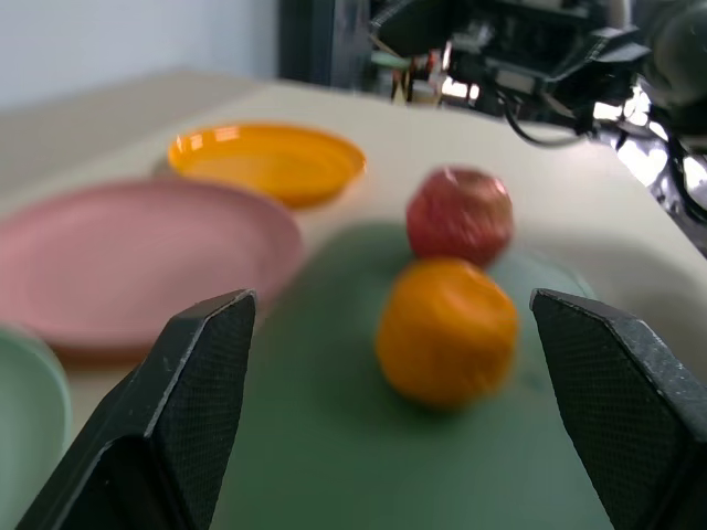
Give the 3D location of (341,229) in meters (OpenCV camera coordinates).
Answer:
(-0.010, -0.031, 0.359)

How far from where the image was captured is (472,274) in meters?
0.215

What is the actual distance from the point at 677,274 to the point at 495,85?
10.36 inches

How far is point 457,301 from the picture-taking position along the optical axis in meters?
0.195

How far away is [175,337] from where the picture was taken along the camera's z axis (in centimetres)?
7.1

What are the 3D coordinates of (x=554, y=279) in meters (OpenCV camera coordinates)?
(0.150, 0.009, 0.325)

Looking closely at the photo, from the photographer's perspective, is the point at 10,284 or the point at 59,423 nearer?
the point at 59,423

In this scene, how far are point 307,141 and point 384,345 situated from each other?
1.166ft

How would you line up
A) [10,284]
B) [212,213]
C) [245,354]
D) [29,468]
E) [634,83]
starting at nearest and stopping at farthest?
[245,354], [29,468], [634,83], [10,284], [212,213]

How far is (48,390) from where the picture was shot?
179 millimetres

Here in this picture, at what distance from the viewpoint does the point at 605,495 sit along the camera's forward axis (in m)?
0.073

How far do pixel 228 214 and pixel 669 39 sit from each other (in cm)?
31.8

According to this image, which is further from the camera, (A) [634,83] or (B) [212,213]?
(B) [212,213]

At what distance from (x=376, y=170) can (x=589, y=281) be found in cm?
24.6

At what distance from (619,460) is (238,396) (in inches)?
2.72

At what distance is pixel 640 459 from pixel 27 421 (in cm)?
21.2

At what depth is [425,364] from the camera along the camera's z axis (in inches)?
7.44

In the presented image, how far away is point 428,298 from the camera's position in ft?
0.642

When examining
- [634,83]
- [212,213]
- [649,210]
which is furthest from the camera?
[649,210]

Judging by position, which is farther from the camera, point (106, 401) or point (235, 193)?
point (235, 193)

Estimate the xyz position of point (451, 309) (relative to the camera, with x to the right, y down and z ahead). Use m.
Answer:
(0.043, 0.019, 0.191)

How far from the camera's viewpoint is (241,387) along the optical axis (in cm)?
9.0

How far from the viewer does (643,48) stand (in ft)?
0.578
